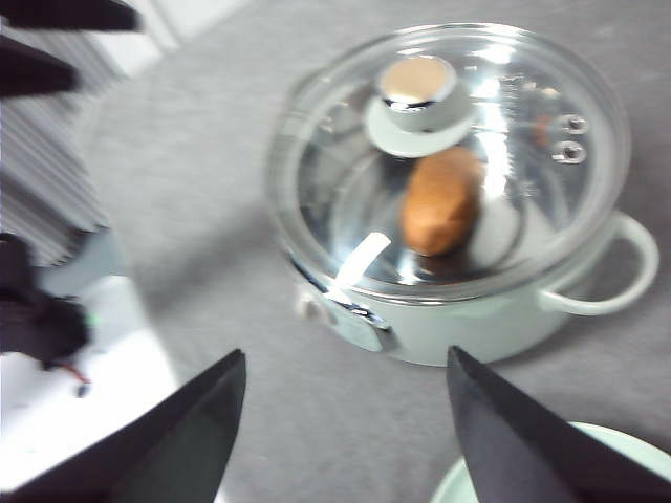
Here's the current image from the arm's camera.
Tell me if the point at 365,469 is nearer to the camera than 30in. Yes
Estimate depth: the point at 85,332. ~496mm
